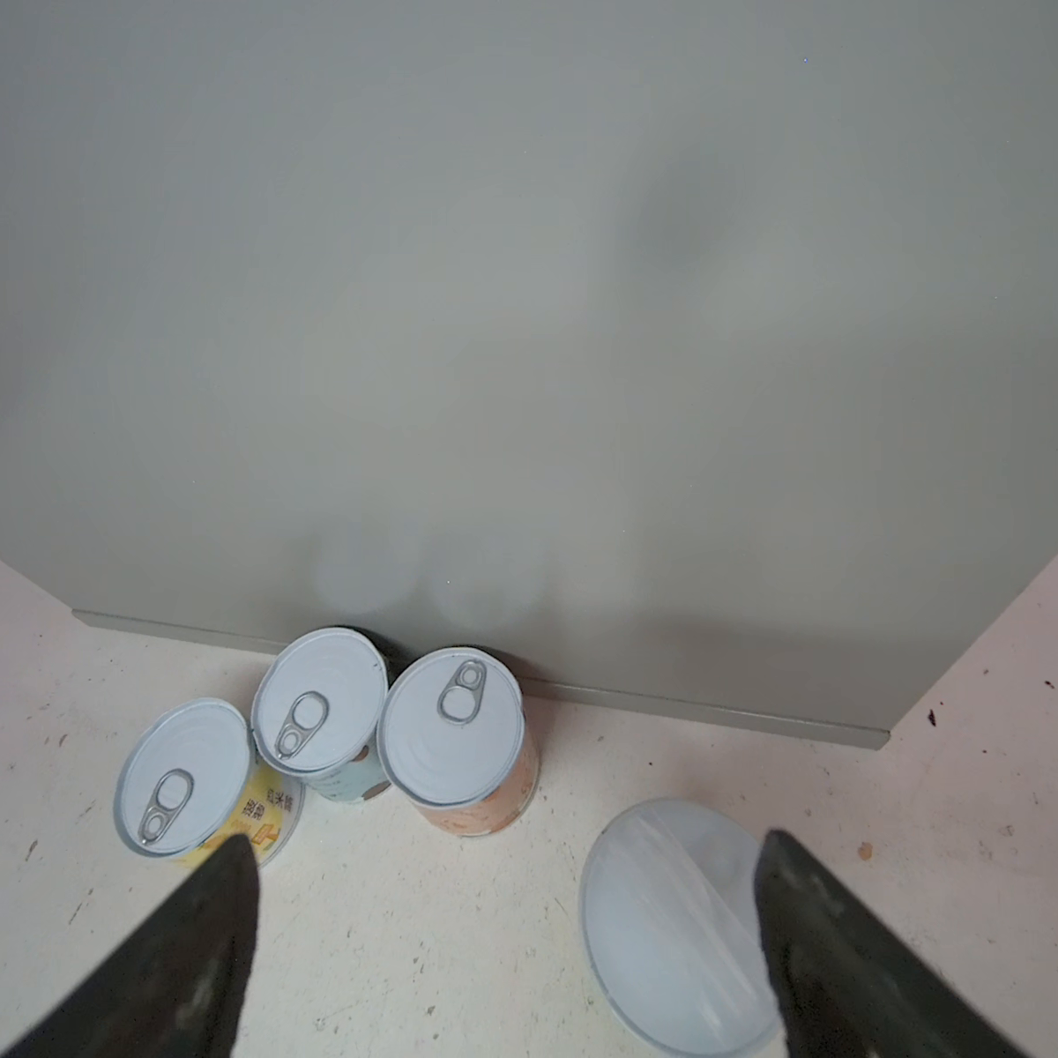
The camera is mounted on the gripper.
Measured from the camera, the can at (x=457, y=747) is 28.7 centimetres away.
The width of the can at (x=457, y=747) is 7.1 centimetres.
